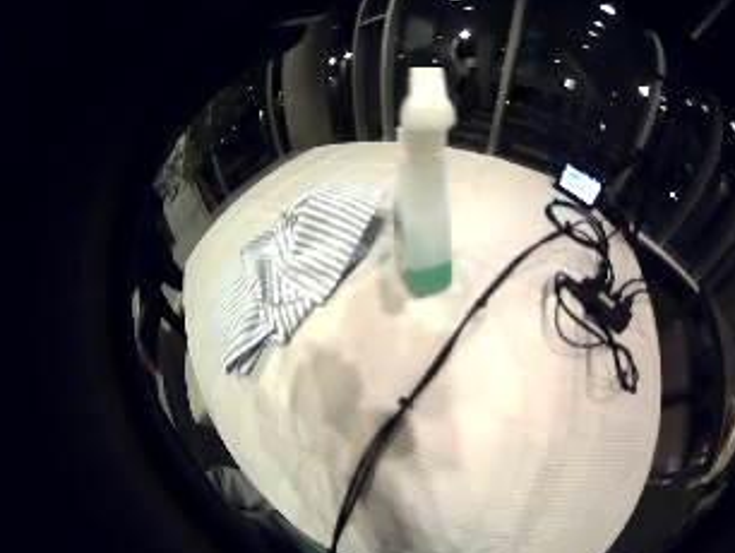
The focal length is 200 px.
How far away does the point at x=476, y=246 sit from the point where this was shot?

I'd say 9 inches.

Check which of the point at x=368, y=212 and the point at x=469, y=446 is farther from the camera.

The point at x=368, y=212 is further.

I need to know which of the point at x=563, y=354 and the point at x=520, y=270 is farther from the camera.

The point at x=520, y=270 is further away.

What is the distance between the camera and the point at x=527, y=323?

The point at x=527, y=323 sits about 7 inches away.

